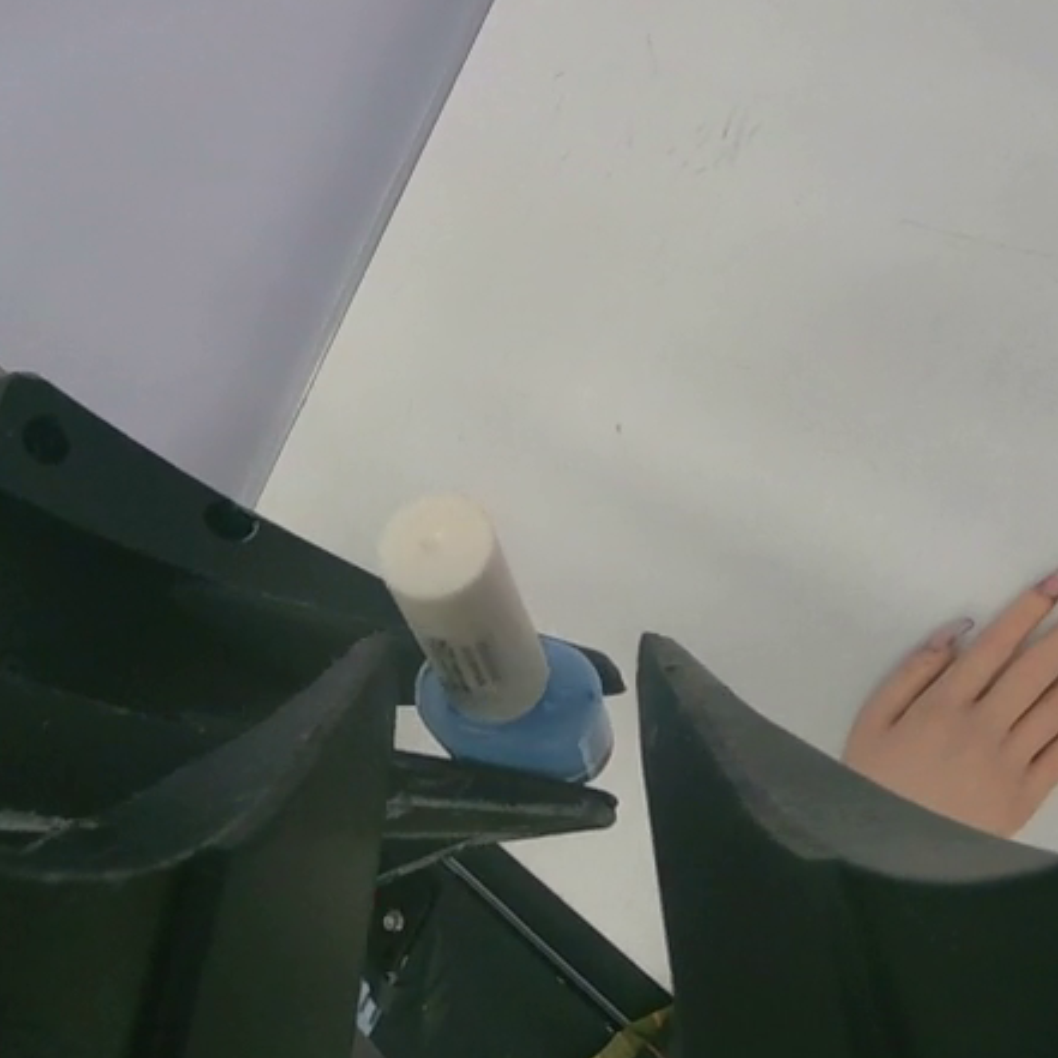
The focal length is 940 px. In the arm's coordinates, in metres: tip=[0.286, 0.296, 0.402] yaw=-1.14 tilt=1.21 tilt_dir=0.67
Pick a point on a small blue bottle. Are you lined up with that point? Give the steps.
Small blue bottle: pixel (507, 694)
Spot straight below the gripper: (515, 655)
Offset right in the image ~ 0.002 m
Offset up in the image ~ -0.006 m
Image right, in the arm's axes = (cos(yaw), sin(yaw)) = (cos(-1.14), sin(-1.14)) = (0.418, -0.909)
Image up, in the arm's axes = (-sin(yaw), cos(yaw)) = (0.909, 0.418)
Move = offset right * image right + offset up * image up = 0.002 * (0.418, -0.909) + (-0.006) * (0.909, 0.418) = (-0.005, -0.004) m
New position = tip + move = (0.286, 0.296) + (-0.005, -0.004) = (0.281, 0.292) m
Length of the move = sqrt((-0.005)**2 + (-0.004)**2) = 0.006 m
Lined up (within 0.02 m)? 0.006 < 0.02, so yes
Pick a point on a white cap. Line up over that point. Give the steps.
White cap: pixel (449, 579)
Spot straight below the gripper: (515, 655)
Offset right in the image ~ 0.014 m (as if seen from straight overhead; perspective puts the point's pixel left of the landing spot)
Offset up in the image ~ 0.004 m
Image right, in the arm's axes = (cos(yaw), sin(yaw)) = (cos(-1.14), sin(-1.14)) = (0.418, -0.909)
Image up, in the arm's axes = (-sin(yaw), cos(yaw)) = (0.909, 0.418)
Move = offset right * image right + offset up * image up = 0.014 * (0.418, -0.909) + 0.004 * (0.909, 0.418) = (0.009, -0.011) m
New position = tip + move = (0.286, 0.296) + (0.009, -0.011) = (0.295, 0.285) m
Length of the move = sqrt(0.009**2 + (-0.011)**2) = 0.014 m
Lined up to begin with (within 0.02 m)? 0.014 < 0.02, so yes
